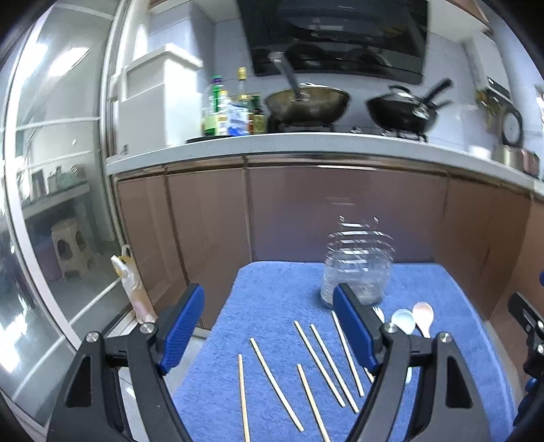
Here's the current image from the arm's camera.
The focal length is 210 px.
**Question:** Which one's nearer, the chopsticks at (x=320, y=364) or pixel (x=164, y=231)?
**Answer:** The chopsticks at (x=320, y=364), by the look of it.

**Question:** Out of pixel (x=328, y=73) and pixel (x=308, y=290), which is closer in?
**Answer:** Should be pixel (x=308, y=290).

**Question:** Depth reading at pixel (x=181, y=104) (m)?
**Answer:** The camera is 0.546 m from pixel (x=181, y=104).

